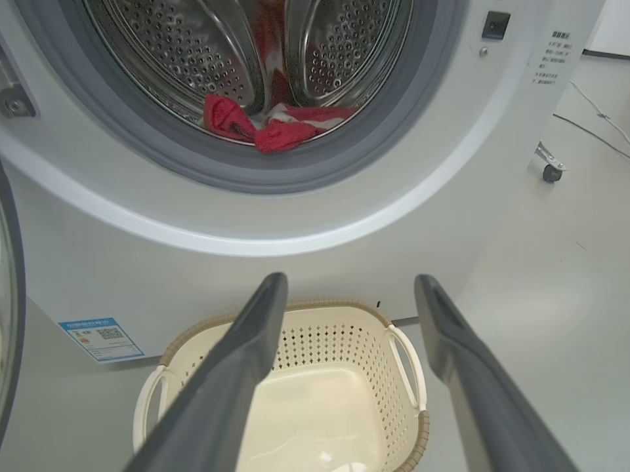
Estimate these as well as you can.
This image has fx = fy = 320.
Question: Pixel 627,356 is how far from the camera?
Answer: It's 48.9 cm away.

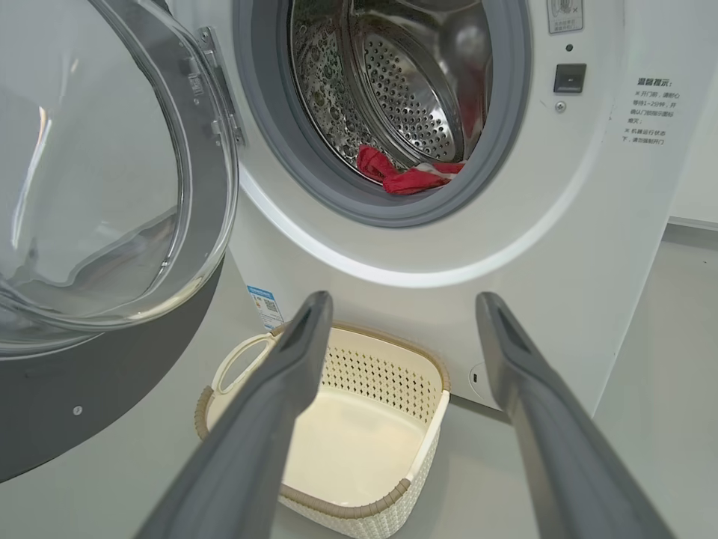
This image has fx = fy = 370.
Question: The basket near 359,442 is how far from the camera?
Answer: It's 51.7 cm away.

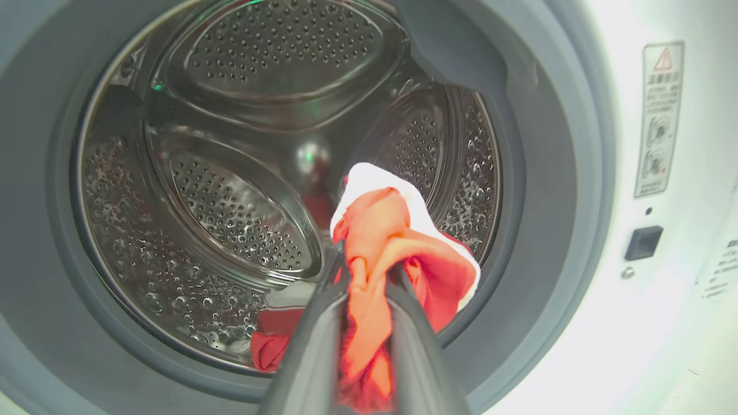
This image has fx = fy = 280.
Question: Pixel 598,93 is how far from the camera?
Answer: It's 10.4 cm away.

